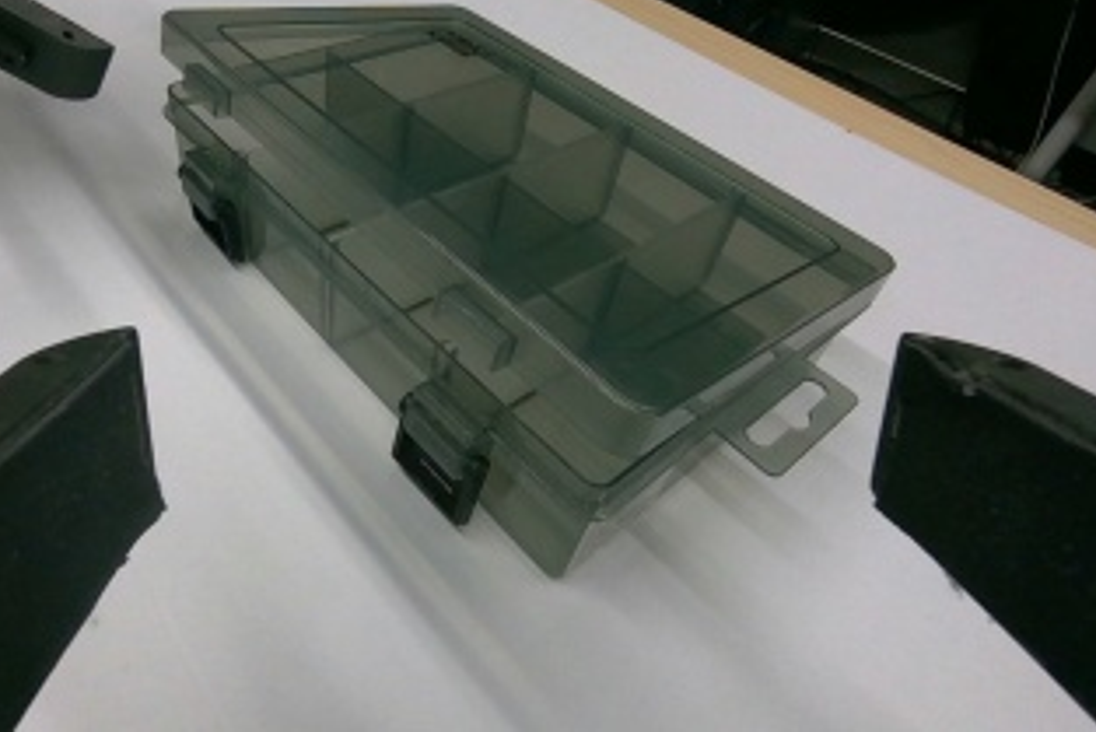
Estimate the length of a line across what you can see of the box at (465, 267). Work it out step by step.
Physical span ≈ 21.0 cm
Opposite edges: (172, 99), (794, 457)
Span in pixels = √((794 - 172)² + (457 - 99)²) = 718 px
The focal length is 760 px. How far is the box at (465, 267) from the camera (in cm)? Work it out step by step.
Distance from the camera = focal length × physical span / span in pixels = 760 × 21.0 / 718 = 22.2 cm
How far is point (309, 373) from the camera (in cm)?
22.3
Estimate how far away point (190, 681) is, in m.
0.16
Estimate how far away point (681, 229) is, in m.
0.23
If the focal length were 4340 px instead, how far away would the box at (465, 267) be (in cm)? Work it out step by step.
Distance from the camera = focal length × physical span / span in pixels = 4340 × 21.0 / 718 = 126.9 cm
